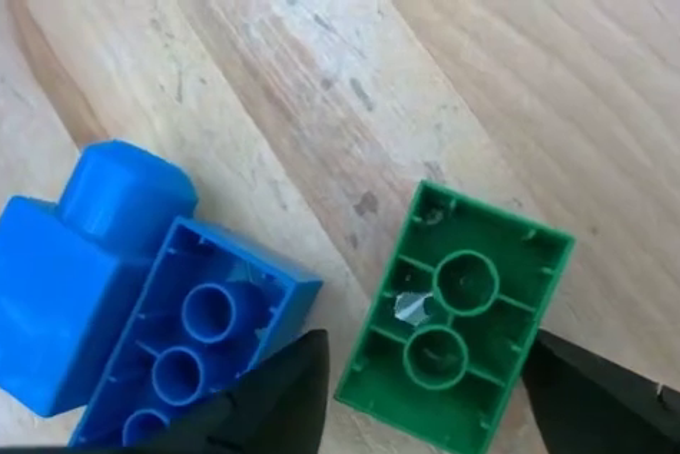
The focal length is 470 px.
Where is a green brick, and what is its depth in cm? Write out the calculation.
Position in the image: (480, 258)
Opposite edges: (380, 289), (528, 351)
Size in pixels = √((528 − 380)² + (351 − 289)²) = 160 px
Actual size ≈ 3.1 cm
Depth = focal length × actual size / size in pixels = 470 × 3.1 / 160 = 9.1 cm
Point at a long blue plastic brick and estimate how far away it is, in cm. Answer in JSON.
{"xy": [225, 301], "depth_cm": 10.8}
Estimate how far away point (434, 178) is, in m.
0.12
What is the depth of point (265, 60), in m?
0.12
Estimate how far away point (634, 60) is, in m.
0.11
